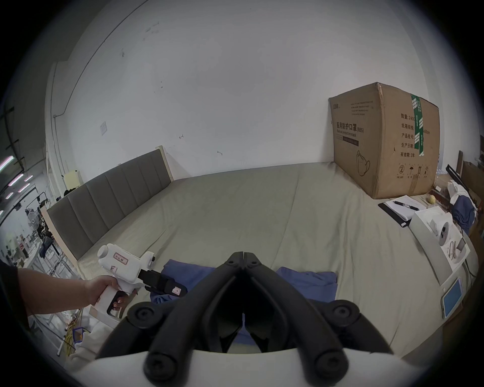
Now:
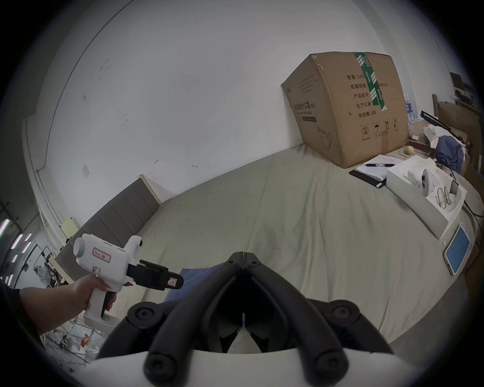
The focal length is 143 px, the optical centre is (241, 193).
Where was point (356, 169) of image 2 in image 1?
[385, 203]
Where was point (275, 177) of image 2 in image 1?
[306, 188]
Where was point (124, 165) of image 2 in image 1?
[145, 132]
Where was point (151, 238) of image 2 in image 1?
[158, 215]
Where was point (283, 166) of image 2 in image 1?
[314, 179]
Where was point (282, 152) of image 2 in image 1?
[312, 164]
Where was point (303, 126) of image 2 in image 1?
[340, 145]
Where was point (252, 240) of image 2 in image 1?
[282, 249]
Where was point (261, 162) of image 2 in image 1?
[290, 168]
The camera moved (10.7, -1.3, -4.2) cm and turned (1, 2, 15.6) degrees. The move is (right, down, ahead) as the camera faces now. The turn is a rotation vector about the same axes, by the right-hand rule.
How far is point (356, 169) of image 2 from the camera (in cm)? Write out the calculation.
Match in image 1: (385, 203)
Lens distortion: too large to triangulate
Depth by eye ≈ 46.3 cm
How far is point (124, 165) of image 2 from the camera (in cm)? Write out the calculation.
Match in image 1: (145, 132)
Lens distortion: too large to triangulate
Depth by eye ≈ 121.6 cm
